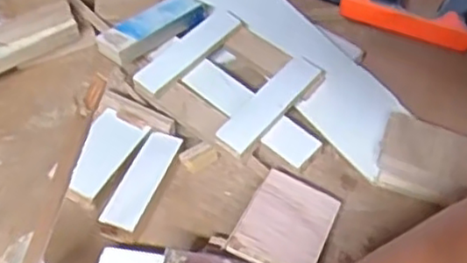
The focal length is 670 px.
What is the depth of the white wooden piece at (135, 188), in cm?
51.1
